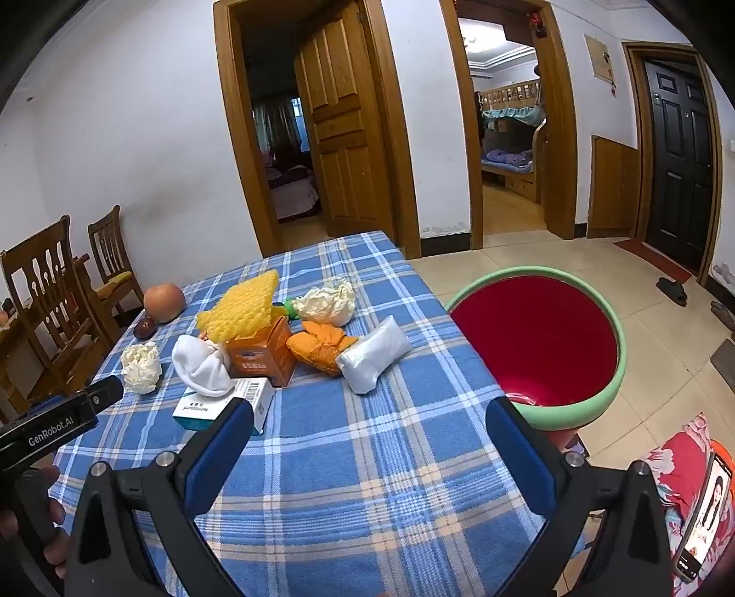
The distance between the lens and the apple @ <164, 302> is 37 centimetres.
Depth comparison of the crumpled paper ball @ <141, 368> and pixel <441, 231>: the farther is pixel <441, 231>.
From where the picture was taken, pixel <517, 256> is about 160 centimetres away.
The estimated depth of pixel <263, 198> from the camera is 145 centimetres.
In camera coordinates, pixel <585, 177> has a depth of 148 centimetres.
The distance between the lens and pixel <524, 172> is 280 centimetres.
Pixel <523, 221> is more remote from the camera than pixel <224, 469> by 211 centimetres.
